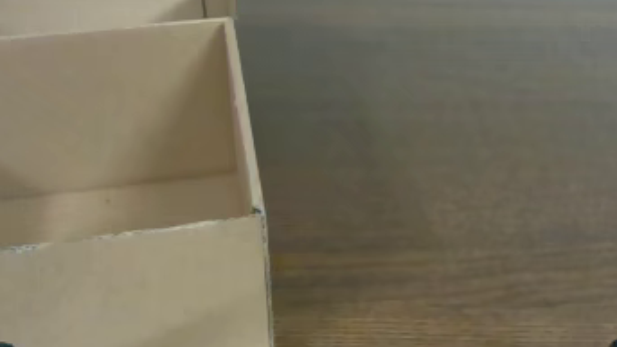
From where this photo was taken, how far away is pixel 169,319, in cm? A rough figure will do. Approximately 21 cm.
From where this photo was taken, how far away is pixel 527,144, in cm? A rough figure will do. Approximately 37 cm.
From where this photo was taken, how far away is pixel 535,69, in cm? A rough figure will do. Approximately 43 cm.
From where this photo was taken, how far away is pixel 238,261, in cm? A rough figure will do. Approximately 20 cm.
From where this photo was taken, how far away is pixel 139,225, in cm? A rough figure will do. Approximately 32 cm.
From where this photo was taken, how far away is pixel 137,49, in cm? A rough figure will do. Approximately 29 cm.
